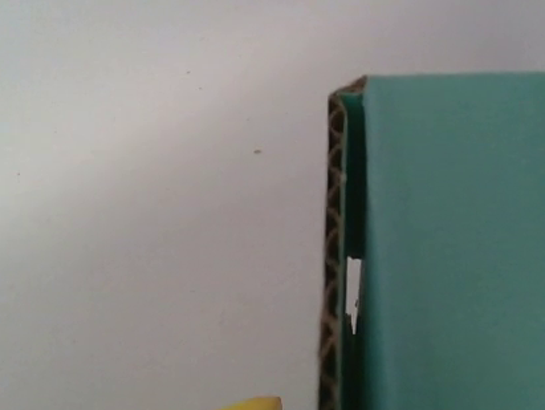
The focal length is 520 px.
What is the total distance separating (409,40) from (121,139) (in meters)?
0.119

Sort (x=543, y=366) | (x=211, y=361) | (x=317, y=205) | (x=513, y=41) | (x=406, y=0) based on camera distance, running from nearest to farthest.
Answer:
(x=543, y=366), (x=211, y=361), (x=317, y=205), (x=513, y=41), (x=406, y=0)

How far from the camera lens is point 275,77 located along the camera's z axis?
0.204 metres

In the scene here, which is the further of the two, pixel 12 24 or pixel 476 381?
pixel 12 24

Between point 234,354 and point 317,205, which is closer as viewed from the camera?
point 234,354

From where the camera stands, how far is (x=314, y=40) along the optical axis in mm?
215

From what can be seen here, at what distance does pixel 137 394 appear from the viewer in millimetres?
137

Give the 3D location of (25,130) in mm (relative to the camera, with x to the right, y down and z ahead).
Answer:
(-90, -27, 202)

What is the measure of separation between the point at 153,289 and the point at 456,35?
0.154 metres

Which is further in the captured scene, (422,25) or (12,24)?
(12,24)

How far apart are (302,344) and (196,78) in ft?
0.383

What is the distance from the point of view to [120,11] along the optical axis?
0.792ft

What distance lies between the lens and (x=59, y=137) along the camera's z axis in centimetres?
19.8

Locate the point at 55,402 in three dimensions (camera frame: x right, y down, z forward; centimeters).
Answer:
(-5.7, 5.2, 13.9)

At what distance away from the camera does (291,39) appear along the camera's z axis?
0.217 m

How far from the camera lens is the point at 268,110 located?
0.635 ft

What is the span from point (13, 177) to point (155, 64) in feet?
0.227

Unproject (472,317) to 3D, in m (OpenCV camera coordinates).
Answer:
(0.025, 0.014, 0.062)

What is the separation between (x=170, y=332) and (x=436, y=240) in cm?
9.8

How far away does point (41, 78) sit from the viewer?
0.219m

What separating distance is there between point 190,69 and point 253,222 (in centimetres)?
8.0

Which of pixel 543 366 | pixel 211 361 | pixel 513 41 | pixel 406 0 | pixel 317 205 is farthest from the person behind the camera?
pixel 406 0

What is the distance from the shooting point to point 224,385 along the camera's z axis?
0.445 ft
